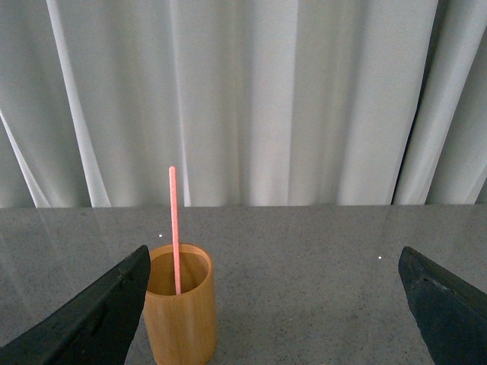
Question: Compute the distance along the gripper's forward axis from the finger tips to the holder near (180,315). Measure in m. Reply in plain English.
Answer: The holder near (180,315) lies ahead of the gripper tips, along the gripper axis, by 0.116 meters.

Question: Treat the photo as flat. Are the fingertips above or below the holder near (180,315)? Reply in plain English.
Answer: The fingertips appear above the holder near (180,315) in the photo.

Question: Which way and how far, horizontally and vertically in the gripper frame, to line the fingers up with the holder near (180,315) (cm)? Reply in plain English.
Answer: To center the holder near (180,315) on the tool axis, the gripper moves 7.0 centimeters to the left and 18.6 centimeters down.

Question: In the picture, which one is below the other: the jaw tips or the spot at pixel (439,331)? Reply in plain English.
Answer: The spot at pixel (439,331) appears below the jaw tips in the picture.

